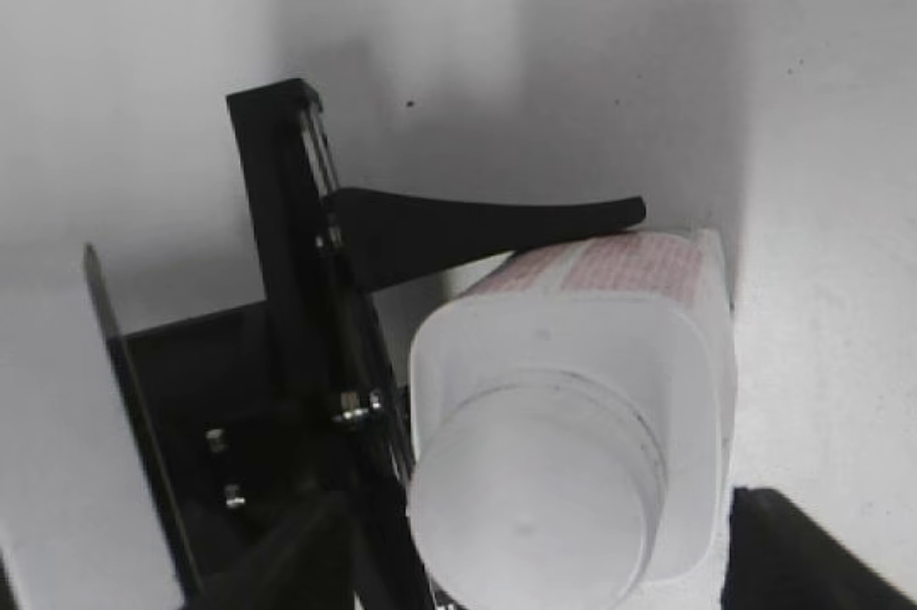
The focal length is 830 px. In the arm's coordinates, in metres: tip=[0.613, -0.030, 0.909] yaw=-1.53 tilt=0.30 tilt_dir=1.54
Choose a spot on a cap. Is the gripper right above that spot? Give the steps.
Cap: pixel (534, 500)
Spot straight below the gripper: (551, 532)
Gap right in the image ≈ -0.003 m
Gap up in the image ≈ 0.005 m
Image right, in the arm's axes = (cos(yaw), sin(yaw)) = (cos(-1.53), sin(-1.53)) = (0.041, -0.999)
Image up, in the arm's axes = (-sin(yaw), cos(yaw)) = (0.999, 0.041)
Move = gap right × image right + gap up × image up = -0.003 × (0.041, -0.999) + 0.005 × (0.999, 0.041) = (0.005, 0.003) m
Goal = tip + move = (0.613, -0.030) + (0.005, 0.003) = (0.618, -0.027) m
Length of the move = √(0.005² + 0.003²) = 0.006 m
Lined up (within 0.02 m)? 0.006 < 0.02, so yes
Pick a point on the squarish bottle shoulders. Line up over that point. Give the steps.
Squarish bottle shoulders: pixel (689, 367)
Spot straight below the gripper: (551, 532)
Gap right in the image ≈ 0.017 m
Gap up in the image ≈ 0.017 m
Image right, in the arm's axes = (cos(yaw), sin(yaw)) = (cos(-1.53), sin(-1.53)) = (0.041, -0.999)
Image up, in the arm's axes = (-sin(yaw), cos(yaw)) = (0.999, 0.041)
Move = gap right × image right + gap up × image up = 0.017 × (0.041, -0.999) + 0.017 × (0.999, 0.041) = (0.018, -0.016) m
Goal = tip + move = (0.613, -0.030) + (0.018, -0.016) = (0.631, -0.046) m
Length of the move = √(0.018² + (-0.016)²) = 0.024 m
Lined up to begin with (within 0.02 m)? 0.024 ≥ 0.02, so no
